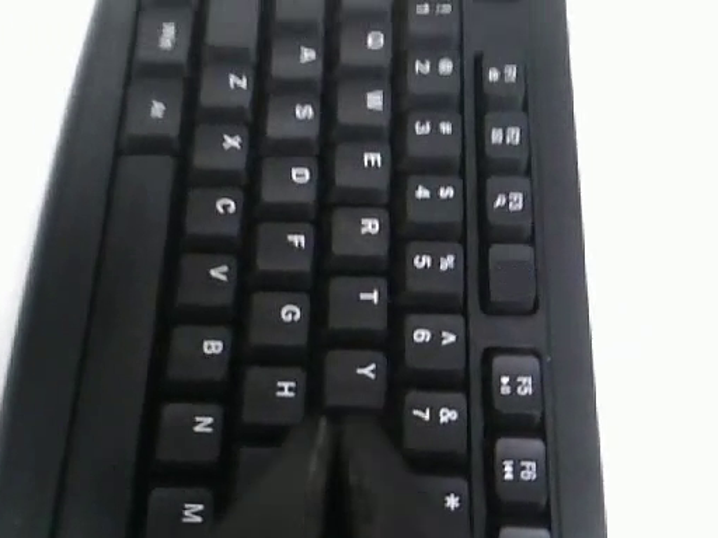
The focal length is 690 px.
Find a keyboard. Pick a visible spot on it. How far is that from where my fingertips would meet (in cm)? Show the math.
Where the fingertips would meet: pixel (335, 500), depth ~ 12.0 cm
Keyboard: pixel (313, 210), depth ~ 18.0 cm
Forward = object depth - fingertip depth = 18.0 - 12.0 = 6.0 cm
Right of the fingertips ~ -0.5 cm
Down from the fingertips ~ -5.9 cm
Straight-line distance = sqrt(forward**2 + right**2 + down**2) = sqrt(6.0**2 + (-0.5)**2 + (-5.9)**2) = 8.4 cm
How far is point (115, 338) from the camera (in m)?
0.172
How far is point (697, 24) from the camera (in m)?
0.217
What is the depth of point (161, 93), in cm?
19.3
